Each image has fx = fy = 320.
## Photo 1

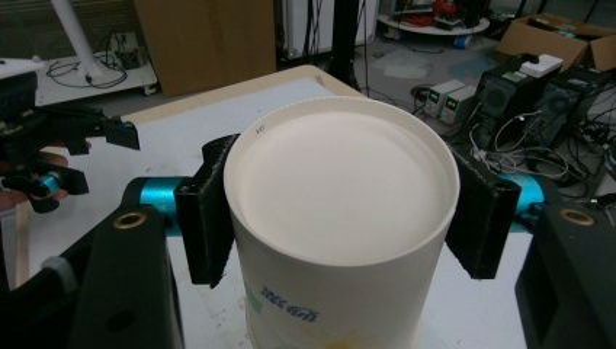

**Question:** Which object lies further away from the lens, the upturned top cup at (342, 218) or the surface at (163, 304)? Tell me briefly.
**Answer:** The upturned top cup at (342, 218) is the farther one.

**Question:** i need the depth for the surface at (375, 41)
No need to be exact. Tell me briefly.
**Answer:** 2.73m from the camera.

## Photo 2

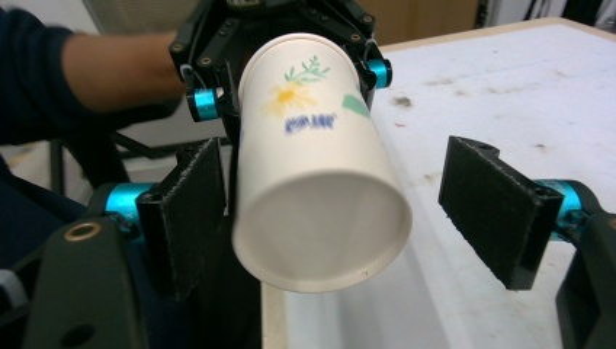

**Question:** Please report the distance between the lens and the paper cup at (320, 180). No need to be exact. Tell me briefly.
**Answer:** 0.08m.

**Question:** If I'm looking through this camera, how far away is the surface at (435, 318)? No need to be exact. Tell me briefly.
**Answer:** It's roughly 0.19m from the lens.

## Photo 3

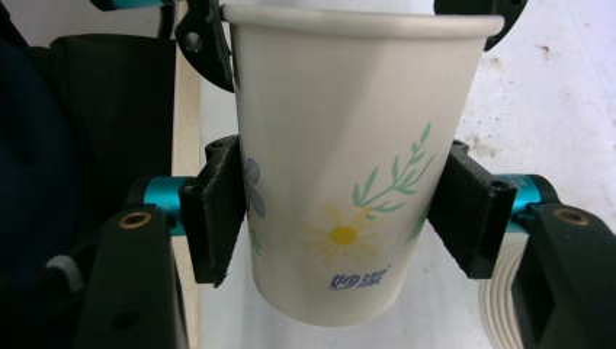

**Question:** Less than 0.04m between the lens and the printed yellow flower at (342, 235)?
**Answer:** no

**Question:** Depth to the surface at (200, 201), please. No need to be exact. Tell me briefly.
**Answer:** It's roughly 0.07m from the lens.

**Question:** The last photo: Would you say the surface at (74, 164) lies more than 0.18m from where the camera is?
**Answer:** yes

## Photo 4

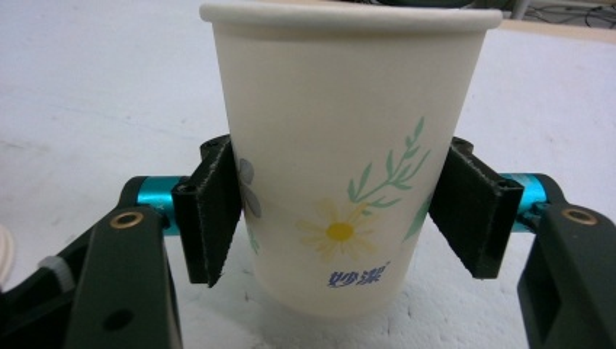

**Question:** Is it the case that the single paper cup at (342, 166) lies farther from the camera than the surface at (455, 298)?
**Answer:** no

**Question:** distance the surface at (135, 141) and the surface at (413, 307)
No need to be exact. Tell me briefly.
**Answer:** About 0.17m apart.

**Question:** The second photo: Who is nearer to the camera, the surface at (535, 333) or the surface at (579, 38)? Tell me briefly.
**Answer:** Looks like the surface at (535, 333).

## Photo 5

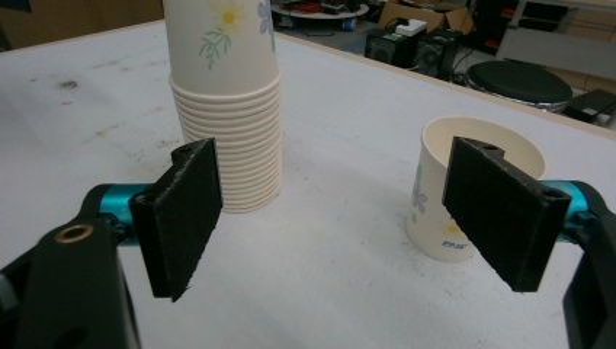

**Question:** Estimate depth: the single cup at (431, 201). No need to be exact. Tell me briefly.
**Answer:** It's about 0.20m away.

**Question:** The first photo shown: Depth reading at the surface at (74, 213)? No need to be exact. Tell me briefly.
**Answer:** I'd estimate 0.39m.

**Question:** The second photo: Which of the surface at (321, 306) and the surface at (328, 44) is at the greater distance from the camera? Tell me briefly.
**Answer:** I think the surface at (321, 306).

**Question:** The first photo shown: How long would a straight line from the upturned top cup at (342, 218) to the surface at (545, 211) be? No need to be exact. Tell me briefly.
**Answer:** Roughly 0.04m.

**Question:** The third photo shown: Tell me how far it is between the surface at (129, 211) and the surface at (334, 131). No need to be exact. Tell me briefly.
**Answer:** roughly 0.04m

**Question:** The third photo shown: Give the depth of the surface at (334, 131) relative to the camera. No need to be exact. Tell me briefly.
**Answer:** Somewhere near 0.06m.

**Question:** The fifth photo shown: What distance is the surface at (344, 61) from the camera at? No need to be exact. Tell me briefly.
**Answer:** Looks like 0.50m.

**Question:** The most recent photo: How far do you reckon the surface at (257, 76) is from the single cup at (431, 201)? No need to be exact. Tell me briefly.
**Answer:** It comes to 0.13m.

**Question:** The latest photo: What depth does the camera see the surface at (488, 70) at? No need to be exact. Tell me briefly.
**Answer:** Estimated at 1.07m.

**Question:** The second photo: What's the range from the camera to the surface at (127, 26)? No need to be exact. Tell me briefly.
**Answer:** Estimated at 2.20m.

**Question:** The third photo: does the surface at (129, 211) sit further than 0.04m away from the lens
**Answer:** yes

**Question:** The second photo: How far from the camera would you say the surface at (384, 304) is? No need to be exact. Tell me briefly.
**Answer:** I'd estimate 0.20m.

